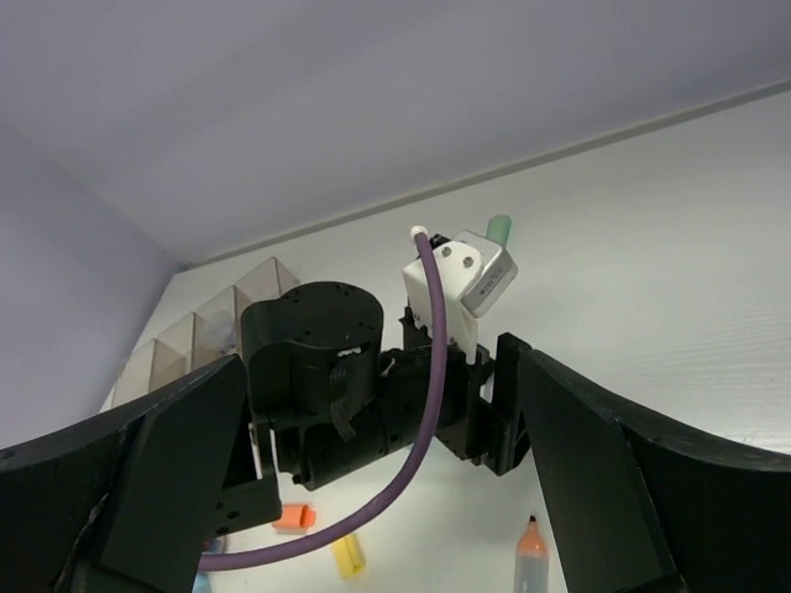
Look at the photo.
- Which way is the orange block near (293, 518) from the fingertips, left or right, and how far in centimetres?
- left by 9.9 centimetres
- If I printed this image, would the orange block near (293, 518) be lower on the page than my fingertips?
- yes
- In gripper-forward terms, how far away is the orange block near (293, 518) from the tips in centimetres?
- approximately 6.4 centimetres
